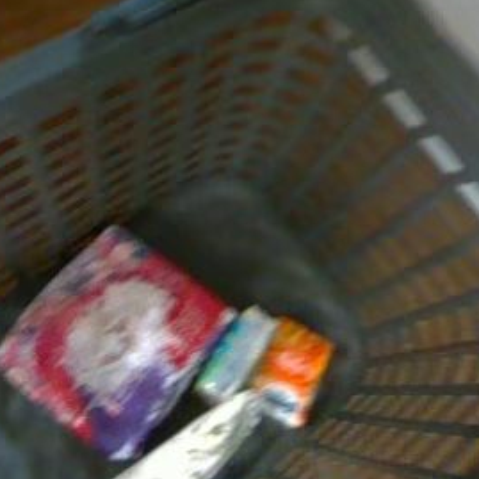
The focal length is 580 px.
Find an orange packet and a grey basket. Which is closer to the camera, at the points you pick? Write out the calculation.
Orange packet: at (294, 362), depth ≈ 46.7 cm
Grey basket: at (266, 75), depth ≈ 39.5 cm
Compare the depths: 39.5 < 46.7
Closer: grey basket
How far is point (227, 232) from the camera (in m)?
0.523
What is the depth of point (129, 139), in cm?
36.9
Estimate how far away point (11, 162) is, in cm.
30.8
